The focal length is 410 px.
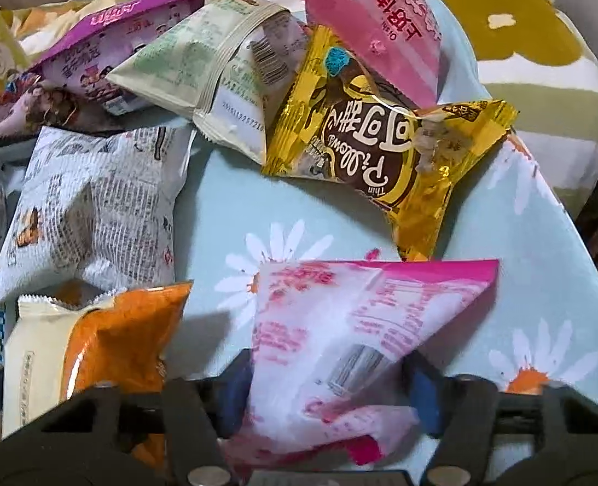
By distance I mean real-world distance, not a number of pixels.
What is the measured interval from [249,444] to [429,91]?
8.21 inches

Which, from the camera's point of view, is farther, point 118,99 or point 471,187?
point 118,99

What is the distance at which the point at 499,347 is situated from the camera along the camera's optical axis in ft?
0.44

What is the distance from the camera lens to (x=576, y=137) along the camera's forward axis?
1.476 feet

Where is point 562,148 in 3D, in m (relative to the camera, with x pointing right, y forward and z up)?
(0.351, 0.457, 0.133)

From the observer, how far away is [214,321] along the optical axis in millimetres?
186

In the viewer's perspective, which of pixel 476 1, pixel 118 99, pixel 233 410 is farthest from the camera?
pixel 476 1

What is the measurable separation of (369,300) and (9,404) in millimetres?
148

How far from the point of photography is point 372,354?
0.11 m

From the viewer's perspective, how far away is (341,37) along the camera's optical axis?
0.19 m

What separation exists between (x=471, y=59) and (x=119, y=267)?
0.710 feet

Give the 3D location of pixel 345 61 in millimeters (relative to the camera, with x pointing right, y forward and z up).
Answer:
(20, 175, 84)

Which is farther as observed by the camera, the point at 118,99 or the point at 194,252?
the point at 118,99

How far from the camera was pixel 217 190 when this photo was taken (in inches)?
9.10

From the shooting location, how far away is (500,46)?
0.51m

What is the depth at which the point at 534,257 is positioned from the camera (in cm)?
13.3

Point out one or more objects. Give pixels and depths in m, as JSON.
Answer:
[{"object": "floral cushion", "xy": [513, 19], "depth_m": 0.527}]

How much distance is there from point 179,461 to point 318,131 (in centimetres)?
16.3
